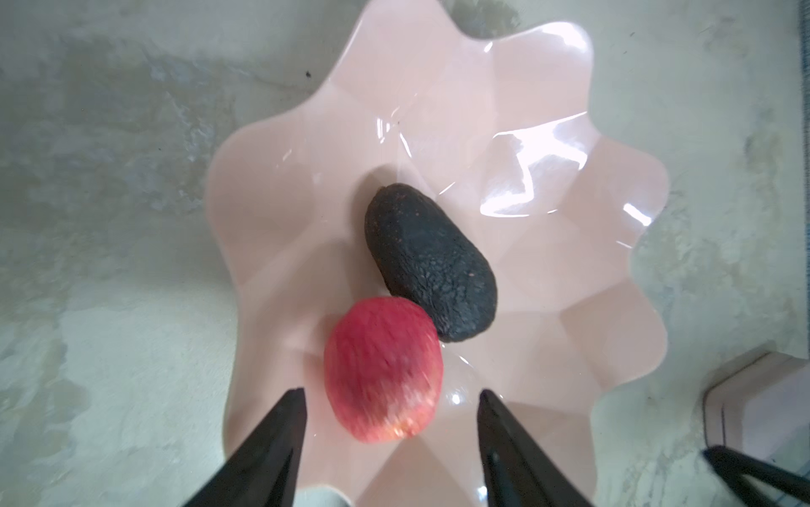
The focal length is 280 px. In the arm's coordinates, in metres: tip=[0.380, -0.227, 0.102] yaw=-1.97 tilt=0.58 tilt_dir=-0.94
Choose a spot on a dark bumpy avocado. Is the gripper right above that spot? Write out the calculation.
Dark bumpy avocado: pixel (429, 263)
Spot straight below the gripper: (376, 392)
Offset right in the picture ≈ 0.032 m
Offset up in the picture ≈ 0.044 m
Picture right, in the arm's axes = (cos(yaw), sin(yaw)) = (cos(-1.97), sin(-1.97)) = (-0.389, -0.921)
Picture up, in the arm's axes = (-sin(yaw), cos(yaw)) = (0.921, -0.389)
Move = offset right · picture right + offset up · picture up = 0.032 · (-0.389, -0.921) + 0.044 · (0.921, -0.389) = (0.028, -0.047) m
Goal = tip + move = (0.380, -0.227) + (0.028, -0.047) = (0.408, -0.274) m
Length of the move = √(0.028² + (-0.047)²) = 0.055 m
Lined up (within 0.02 m)? 0.055 ≥ 0.02, so no
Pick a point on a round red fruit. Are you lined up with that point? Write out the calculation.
Round red fruit: pixel (383, 369)
Spot straight below the gripper: (376, 392)
Offset right in the picture ≈ 0.002 m
Offset up in the picture ≈ 0.007 m
Picture right, in the arm's axes = (cos(yaw), sin(yaw)) = (cos(-1.97), sin(-1.97)) = (-0.389, -0.921)
Picture up, in the arm's axes = (-sin(yaw), cos(yaw)) = (0.921, -0.389)
Move = offset right · picture right + offset up · picture up = 0.002 · (-0.389, -0.921) + 0.007 · (0.921, -0.389) = (0.006, -0.005) m
Goal = tip + move = (0.380, -0.227) + (0.006, -0.005) = (0.386, -0.232) m
Length of the move = √(0.006² + (-0.005)²) = 0.008 m
Lined up (within 0.02 m)? 0.008 < 0.02, so yes
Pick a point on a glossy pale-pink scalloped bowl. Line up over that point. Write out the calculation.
Glossy pale-pink scalloped bowl: pixel (547, 307)
Spot straight below the gripper: (376, 392)
Offset right in the picture ≈ 0.146 m
Offset up in the picture ≈ 0.011 m
Picture right, in the arm's axes = (cos(yaw), sin(yaw)) = (cos(-1.97), sin(-1.97)) = (-0.389, -0.921)
Picture up, in the arm's axes = (-sin(yaw), cos(yaw)) = (0.921, -0.389)
Move = offset right · picture right + offset up · picture up = 0.146 · (-0.389, -0.921) + 0.011 · (0.921, -0.389) = (-0.047, -0.139) m
Goal = tip + move = (0.380, -0.227) + (-0.047, -0.139) = (0.333, -0.366) m
Length of the move = √((-0.047)² + (-0.139)²) = 0.147 m
Lined up to begin with (within 0.02 m)? 0.147 ≥ 0.02, so no
